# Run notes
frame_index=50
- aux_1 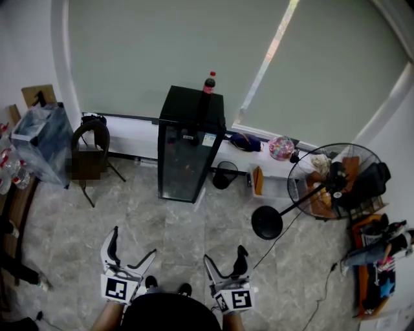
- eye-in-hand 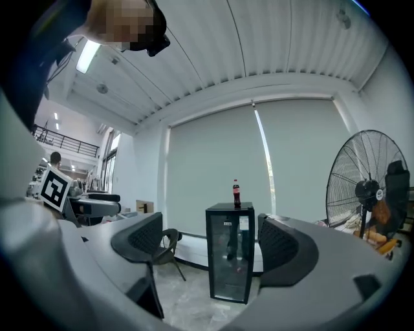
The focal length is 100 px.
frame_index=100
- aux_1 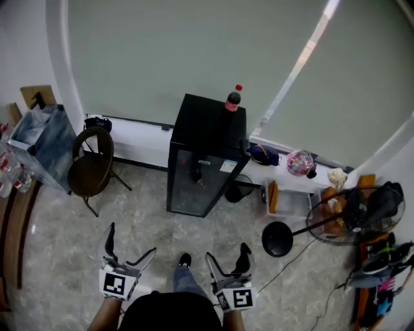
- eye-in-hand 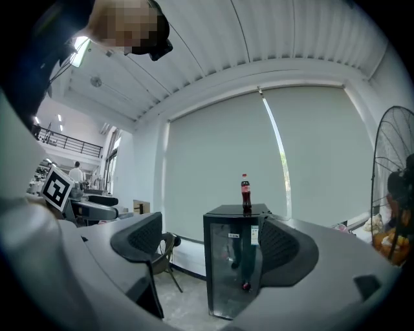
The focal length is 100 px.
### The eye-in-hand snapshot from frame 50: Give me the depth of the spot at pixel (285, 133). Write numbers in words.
one hundred nine centimetres

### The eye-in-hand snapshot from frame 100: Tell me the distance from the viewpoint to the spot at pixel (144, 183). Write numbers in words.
one hundred forty-seven centimetres

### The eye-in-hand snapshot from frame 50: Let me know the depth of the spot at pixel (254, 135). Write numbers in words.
one hundred twenty-five centimetres

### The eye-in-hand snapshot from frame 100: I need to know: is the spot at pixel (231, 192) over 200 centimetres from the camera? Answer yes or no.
no

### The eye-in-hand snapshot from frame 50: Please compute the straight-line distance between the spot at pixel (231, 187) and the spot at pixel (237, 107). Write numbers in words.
one hundred twenty-eight centimetres

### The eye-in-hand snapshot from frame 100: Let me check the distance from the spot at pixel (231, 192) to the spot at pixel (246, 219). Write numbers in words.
sixty-four centimetres

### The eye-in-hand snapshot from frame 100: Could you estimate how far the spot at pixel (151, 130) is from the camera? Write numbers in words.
one hundred sixty-eight centimetres

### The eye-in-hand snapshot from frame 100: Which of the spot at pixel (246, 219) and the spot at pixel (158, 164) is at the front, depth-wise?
the spot at pixel (246, 219)

